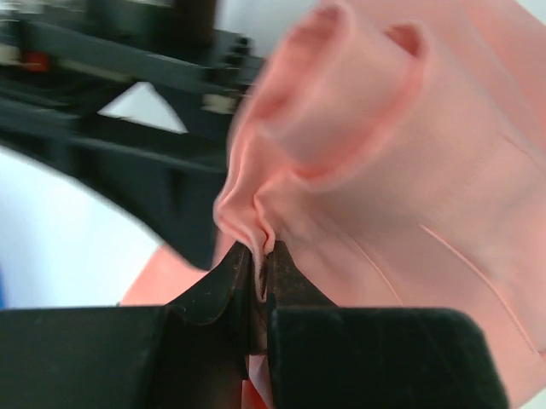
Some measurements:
A straight line from the surface at [38, 178] to the surface at [32, 48] would be 20.2 cm long.
The camera is separated from the surface at [317, 329] by 3.3 cm.
Measured in 3D, the distance from the surface at [467, 89] to the surface at [256, 181] is 11.8 cm.
The distance between the camera and the surface at [256, 181] comes out to 15.4 cm.
